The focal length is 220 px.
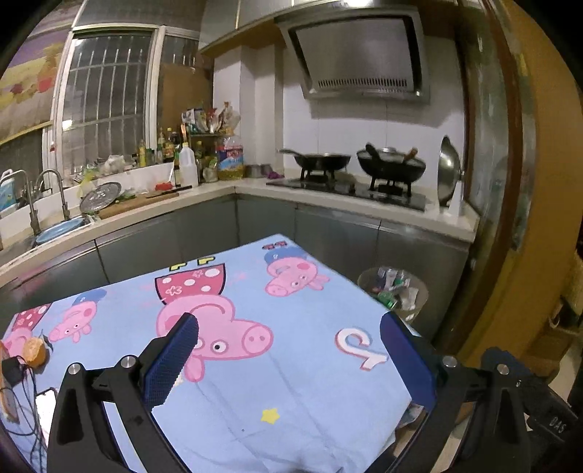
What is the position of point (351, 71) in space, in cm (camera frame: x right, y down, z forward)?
(33.4, -93.6, 86.0)

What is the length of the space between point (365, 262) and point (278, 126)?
1110mm

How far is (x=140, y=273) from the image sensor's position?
79.5cm

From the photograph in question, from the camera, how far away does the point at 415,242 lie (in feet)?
2.360

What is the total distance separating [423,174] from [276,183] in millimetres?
824

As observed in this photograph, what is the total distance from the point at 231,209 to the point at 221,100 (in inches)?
35.80

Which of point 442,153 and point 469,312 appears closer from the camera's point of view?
point 469,312

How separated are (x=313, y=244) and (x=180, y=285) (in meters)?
0.621

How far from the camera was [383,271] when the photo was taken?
623 mm

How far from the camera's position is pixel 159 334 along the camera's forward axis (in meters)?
0.371

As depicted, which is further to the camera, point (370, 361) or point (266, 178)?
point (266, 178)

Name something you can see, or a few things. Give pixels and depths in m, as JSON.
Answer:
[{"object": "light blue cartoon-pig cloth", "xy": [255, 364], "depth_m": 0.341}, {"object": "round trash bin", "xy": [395, 291], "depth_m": 0.568}]

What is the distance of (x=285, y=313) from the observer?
1.490 ft

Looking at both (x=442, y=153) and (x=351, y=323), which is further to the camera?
(x=442, y=153)

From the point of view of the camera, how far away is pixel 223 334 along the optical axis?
393 mm

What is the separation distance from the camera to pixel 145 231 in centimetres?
78.3

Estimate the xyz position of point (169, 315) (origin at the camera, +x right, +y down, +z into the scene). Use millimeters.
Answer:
(-255, 142, 420)

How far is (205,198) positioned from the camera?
1.000 m
